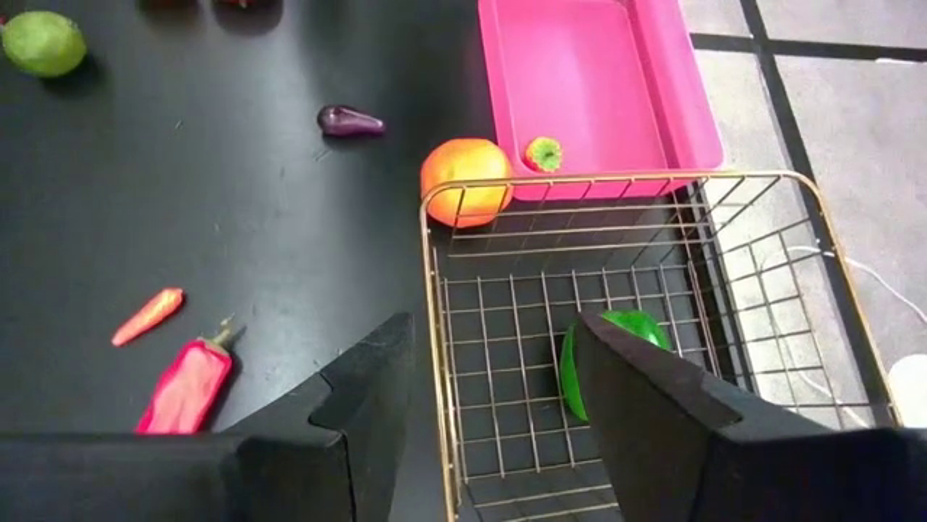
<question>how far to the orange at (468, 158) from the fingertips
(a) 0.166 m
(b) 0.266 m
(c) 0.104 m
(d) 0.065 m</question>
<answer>(b) 0.266 m</answer>
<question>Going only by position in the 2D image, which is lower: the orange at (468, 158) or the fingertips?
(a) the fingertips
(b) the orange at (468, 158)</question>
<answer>(a) the fingertips</answer>
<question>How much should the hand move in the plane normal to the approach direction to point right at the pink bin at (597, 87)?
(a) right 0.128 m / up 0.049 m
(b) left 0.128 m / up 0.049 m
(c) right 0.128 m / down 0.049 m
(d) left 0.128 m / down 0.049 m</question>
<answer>(a) right 0.128 m / up 0.049 m</answer>
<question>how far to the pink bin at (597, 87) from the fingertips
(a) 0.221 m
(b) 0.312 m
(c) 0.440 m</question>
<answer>(c) 0.440 m</answer>
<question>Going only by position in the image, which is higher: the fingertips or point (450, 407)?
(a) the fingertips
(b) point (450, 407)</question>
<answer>(a) the fingertips</answer>
